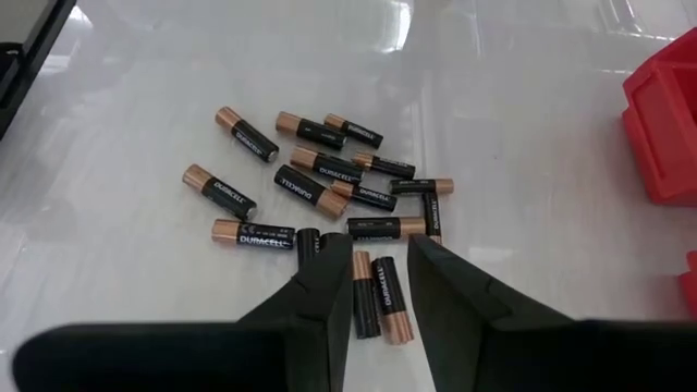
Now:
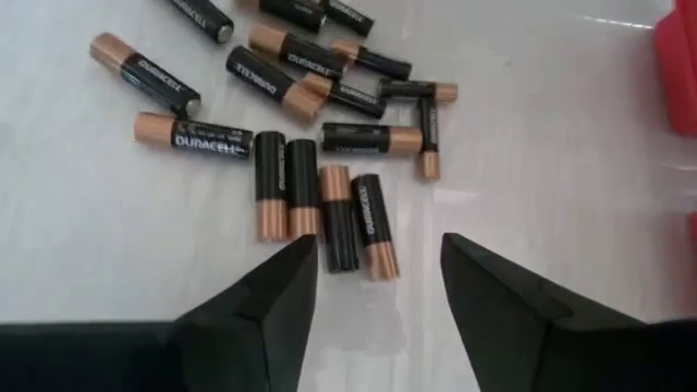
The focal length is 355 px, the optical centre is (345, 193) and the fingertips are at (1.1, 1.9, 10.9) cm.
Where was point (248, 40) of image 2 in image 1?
[290, 160]
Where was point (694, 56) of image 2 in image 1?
[650, 143]
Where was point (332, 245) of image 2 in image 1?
[359, 317]
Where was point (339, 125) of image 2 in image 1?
[359, 220]
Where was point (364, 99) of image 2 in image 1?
[378, 197]
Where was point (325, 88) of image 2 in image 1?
[347, 191]
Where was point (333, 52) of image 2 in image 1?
[353, 163]
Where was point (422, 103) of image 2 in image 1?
[425, 197]
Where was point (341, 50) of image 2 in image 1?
[359, 161]
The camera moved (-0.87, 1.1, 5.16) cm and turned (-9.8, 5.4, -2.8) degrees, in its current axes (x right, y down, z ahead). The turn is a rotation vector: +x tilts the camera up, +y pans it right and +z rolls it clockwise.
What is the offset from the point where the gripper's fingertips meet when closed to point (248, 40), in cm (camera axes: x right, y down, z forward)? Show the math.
Match in image 1: (290, 160)
Lens distortion: small
Corrected for the turn = (290, 160) rotated by (9.8, -5.4, 2.8) degrees = (256, 92)
Disparity in y = 92 - 40 = 52 px
Pixels from centre = 92 - 193 = -101 px
Depth = (focal length · move down - pixels from centre · move ahead) / disparity = (355 · 1.1 - (-101) · 5.16) / 52 = (390.5 - (-521.16)) / 52 = 911.66 / 52 = 17.5 cm
Right of the camera = (x - centre x) · depth / focal length = (248 - 345) · 17.5 / 355 = -4.8 cm
Down from the camera = (y - centre y) · depth / focal length = (40 - 193) · 17.5 / 355 = -7.5 cm
From the fingertips = (right, down, depth) - fingertips = (-4.8, -7.5, 17.5) - (1.1, 1.9, 10.9) = (-5.9, -9.4, 6.6) cm
Is that point where the fingertips would close? no
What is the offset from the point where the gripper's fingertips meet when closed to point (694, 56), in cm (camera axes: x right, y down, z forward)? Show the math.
Match in image 1: (650, 143)
Lens distortion: small
Corrected for the turn = (650, 143) rotated by (9.8, -5.4, 2.8) degrees = (608, 99)
Disparity in x = 608 - 694 = -86 px
Pixels from centre = 608 - 345 = 263 px
Depth = (focal length · move right - pixels from centre · move ahead) / disparity = (355 · (-0.87) - 263 · 5.16) / (-86) = (-308.85 - 1357.08) / (-86) = -1665.93 / (-86) = 19.4 cm
Right of the camera ≈ 19.2 cm
Down from the camera ≈ -7.6 cm
From the fingertips = (right, down, depth) - fingertips = (19.2, -7.6, 19.4) - (1.1, 1.9, 10.9) = (18.1, -9.5, 8.5) cm
Is that point where the fingertips would close? no
